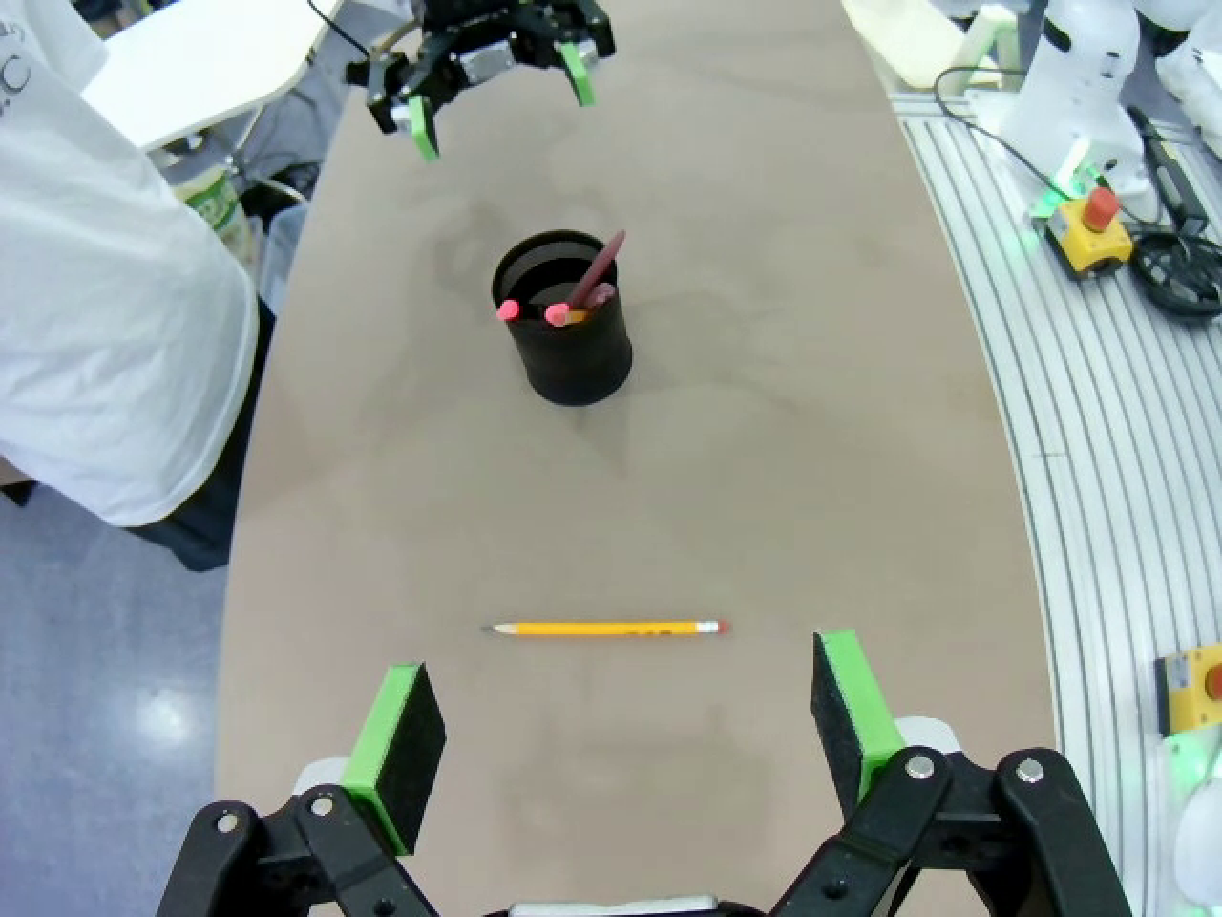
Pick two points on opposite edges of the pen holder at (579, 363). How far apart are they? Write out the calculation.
Real size ≈ 12.6 cm
Edges: (532, 237), (606, 396)
Apparent size = √((606 - 532)² + (396 - 237)²) = 175 px
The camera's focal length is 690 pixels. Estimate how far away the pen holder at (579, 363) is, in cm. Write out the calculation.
Depth = focal length · real size / apparent size = 690 · 12.6 / 175 = 49.7 cm
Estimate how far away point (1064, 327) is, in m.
0.632
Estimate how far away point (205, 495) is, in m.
0.626
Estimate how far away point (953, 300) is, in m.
0.506
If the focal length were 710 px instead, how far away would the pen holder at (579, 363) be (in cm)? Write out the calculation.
Depth = focal length · real size / apparent size = 710 · 12.6 / 175 = 51.1 cm
